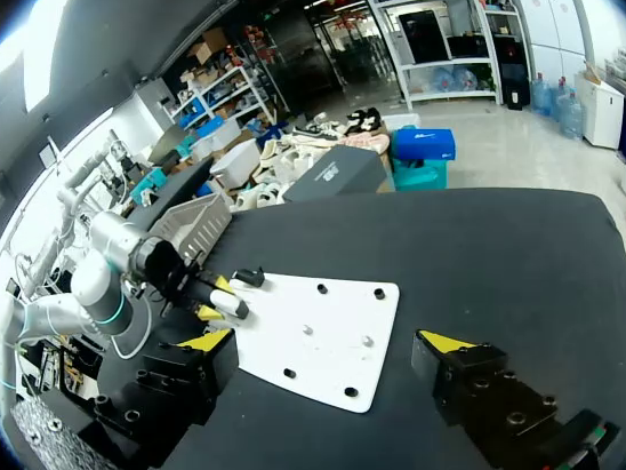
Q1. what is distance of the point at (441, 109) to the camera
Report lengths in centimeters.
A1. Its depth is about 222.5 centimeters.

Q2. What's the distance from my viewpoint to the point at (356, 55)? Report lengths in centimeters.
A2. It's about 327.3 centimeters away.

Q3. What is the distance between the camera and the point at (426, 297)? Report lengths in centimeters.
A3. About 25.5 centimeters.

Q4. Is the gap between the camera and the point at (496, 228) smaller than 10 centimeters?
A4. No

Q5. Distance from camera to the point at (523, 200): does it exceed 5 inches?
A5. Yes

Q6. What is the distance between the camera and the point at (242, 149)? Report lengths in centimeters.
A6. Looks like 181.1 centimeters.

